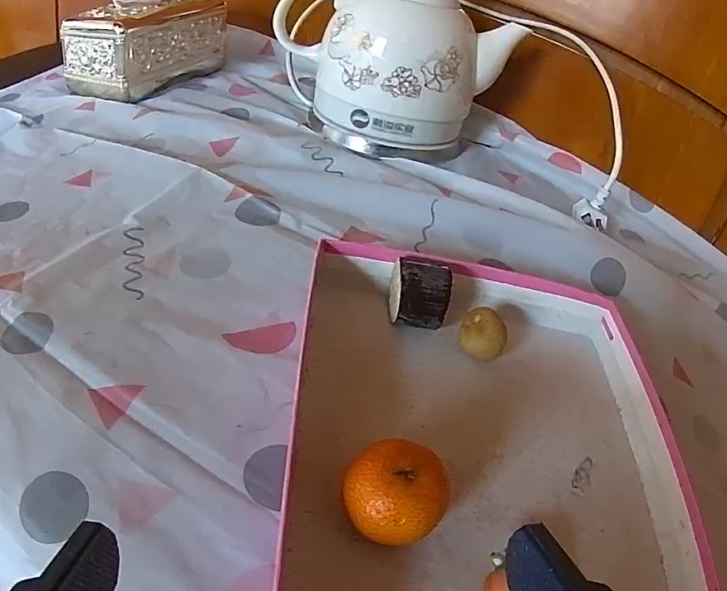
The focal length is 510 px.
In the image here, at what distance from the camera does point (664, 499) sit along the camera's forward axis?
0.684ft

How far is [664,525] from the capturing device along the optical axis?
0.661 ft

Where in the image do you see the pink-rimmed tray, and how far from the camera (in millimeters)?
(669, 451), 216 millimeters

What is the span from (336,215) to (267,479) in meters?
0.210

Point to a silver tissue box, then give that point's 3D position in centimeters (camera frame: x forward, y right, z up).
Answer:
[143, 46], at (45.6, -21.9, 27.2)

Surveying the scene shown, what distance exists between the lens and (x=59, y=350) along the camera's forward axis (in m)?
0.215

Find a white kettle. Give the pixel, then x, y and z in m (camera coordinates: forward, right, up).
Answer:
(390, 69), at (0.404, 0.027, 0.193)

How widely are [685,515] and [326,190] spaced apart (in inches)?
12.12

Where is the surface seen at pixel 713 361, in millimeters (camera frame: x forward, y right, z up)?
(348, 291, -40)

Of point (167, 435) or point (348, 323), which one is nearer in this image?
point (167, 435)

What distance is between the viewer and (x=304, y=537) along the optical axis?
0.568ft

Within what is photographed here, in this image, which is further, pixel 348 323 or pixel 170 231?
pixel 170 231

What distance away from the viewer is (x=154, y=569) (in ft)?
0.495

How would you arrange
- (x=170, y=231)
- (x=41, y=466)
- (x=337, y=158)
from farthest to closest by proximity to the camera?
(x=337, y=158) → (x=170, y=231) → (x=41, y=466)

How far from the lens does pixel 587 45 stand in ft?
1.355

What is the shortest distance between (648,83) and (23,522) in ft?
1.991

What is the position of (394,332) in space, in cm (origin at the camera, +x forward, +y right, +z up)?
(26.9, 1.6, -2.0)

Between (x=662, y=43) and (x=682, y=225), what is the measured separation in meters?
0.192

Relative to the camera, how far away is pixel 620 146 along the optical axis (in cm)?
39.0

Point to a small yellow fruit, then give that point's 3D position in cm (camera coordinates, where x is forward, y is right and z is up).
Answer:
(483, 332), at (26.2, 6.3, -1.8)

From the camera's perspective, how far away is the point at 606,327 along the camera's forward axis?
0.294 m
